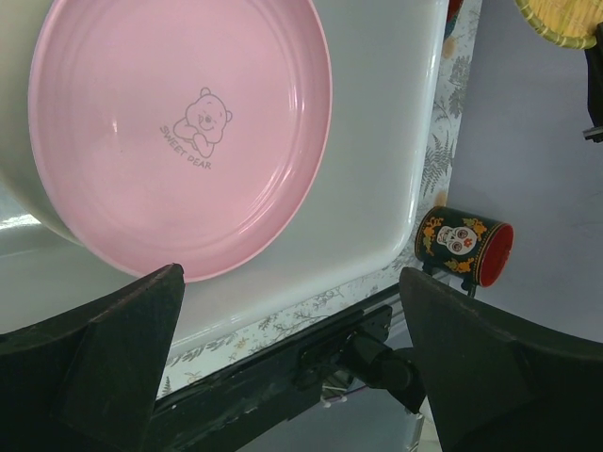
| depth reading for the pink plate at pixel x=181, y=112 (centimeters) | 21.7 |
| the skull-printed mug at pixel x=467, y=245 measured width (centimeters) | 9.6 |
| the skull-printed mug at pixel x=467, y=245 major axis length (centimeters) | 14.0 |
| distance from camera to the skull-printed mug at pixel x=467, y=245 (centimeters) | 53.9 |
